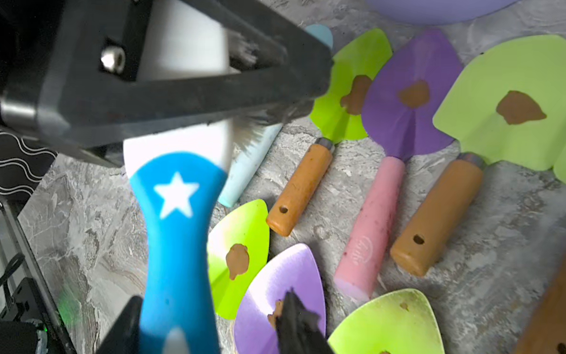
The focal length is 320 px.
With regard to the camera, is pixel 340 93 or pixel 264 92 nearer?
pixel 264 92

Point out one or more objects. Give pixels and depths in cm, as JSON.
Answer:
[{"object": "blue-and-white brush", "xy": [174, 222], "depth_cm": 8.2}]

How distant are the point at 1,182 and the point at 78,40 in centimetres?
63.2

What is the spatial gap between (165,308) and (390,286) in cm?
21.6

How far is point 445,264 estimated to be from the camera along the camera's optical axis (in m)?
0.254

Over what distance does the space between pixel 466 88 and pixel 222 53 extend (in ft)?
0.785

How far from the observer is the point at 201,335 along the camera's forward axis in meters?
0.077

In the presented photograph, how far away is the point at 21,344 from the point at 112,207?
0.166m

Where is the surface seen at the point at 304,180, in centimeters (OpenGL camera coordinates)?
(1.5, -0.1, -28.3)

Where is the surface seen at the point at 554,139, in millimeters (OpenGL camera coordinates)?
(173, 26, -252)

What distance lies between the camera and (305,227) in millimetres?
298

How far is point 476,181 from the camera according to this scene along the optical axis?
0.809 ft

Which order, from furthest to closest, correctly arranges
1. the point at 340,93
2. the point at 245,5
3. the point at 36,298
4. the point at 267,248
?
the point at 36,298, the point at 340,93, the point at 267,248, the point at 245,5

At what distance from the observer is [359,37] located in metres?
0.315

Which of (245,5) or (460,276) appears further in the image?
(460,276)

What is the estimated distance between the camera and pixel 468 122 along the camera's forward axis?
0.884 feet

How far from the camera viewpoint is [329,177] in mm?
305

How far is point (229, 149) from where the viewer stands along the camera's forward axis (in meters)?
0.094
